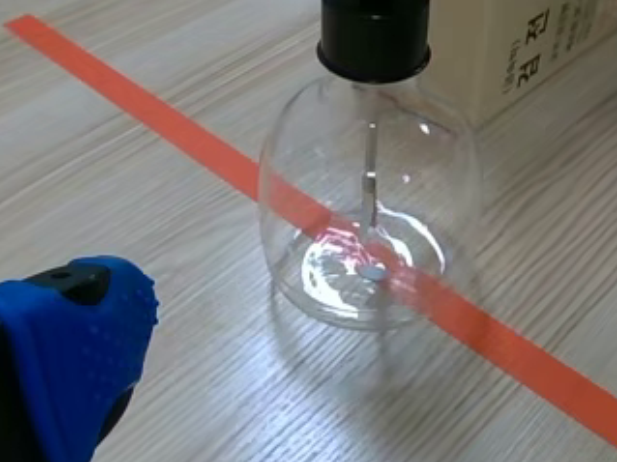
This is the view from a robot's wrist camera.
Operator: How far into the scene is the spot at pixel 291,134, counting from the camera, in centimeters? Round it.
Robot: roughly 29 cm
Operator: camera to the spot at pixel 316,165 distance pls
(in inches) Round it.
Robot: roughly 11 in
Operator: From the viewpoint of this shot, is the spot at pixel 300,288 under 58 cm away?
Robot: yes
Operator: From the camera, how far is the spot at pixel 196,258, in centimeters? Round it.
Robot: roughly 36 cm
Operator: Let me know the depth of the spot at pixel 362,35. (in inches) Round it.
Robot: roughly 10 in
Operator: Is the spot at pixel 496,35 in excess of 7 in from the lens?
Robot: yes
